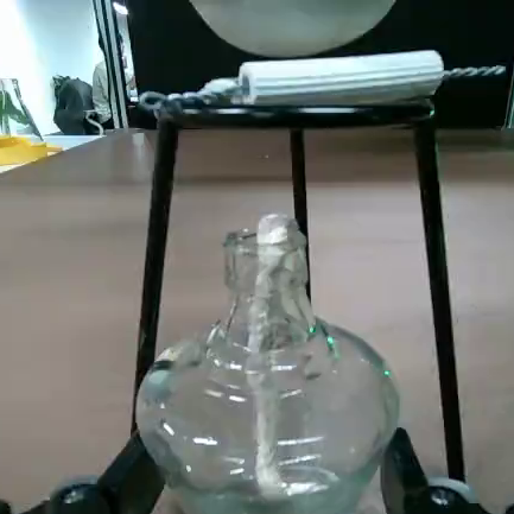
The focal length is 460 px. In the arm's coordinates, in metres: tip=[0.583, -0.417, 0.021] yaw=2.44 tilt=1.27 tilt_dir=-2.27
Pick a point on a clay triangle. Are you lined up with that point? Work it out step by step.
Clay triangle: pixel (338, 80)
Spot straight below the gripper: (274, 440)
Offset right in the picture ≈ 0.021 m
Offset up in the picture ≈ 0.009 m
Picture right, in the arm's axes = (cos(yaw), sin(yaw)) = (cos(2.44), sin(2.44)) = (-0.764, 0.645)
Picture up, in the arm's axes = (-sin(yaw), cos(yaw)) = (-0.645, -0.764)
Move = offset right × picture right + offset up × picture up = 0.021 × (-0.764, 0.645) + 0.009 × (-0.645, -0.764) = (-0.022, 0.007) m
Goal = tip + move = (0.583, -0.417) + (-0.022, 0.007) = (0.561, -0.410) m
Distance to move = √((-0.022)² + 0.007²) = 0.023 m
Lined up (within 0.02 m)? 0.023 ≥ 0.02, so no
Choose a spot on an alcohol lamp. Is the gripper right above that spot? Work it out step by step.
Alcohol lamp: pixel (268, 417)
Spot straight below the gripper: (274, 440)
Offset right in the picture ≈ 0.002 m
Offset up in the picture ≈ -0.027 m, ignoring height (the point only appears above the landing spot because of the viewpoint)
Picture right, in the arm's axes = (cos(yaw), sin(yaw)) = (cos(2.44), sin(2.44)) = (-0.764, 0.645)
Picture up, in the arm's axes = (-sin(yaw), cos(yaw)) = (-0.645, -0.764)
Move = offset right × picture right + offset up × picture up = 0.002 × (-0.764, 0.645) + (-0.027) × (-0.645, -0.764) = (0.016, 0.022) m
Goal = tip + move = (0.583, -0.417) + (0.016, 0.022) = (0.599, -0.395) m
Distance to move = √(0.016² + 0.022²) = 0.027 m
Lined up (within 0.02 m)? 0.027 ≥ 0.02, so no
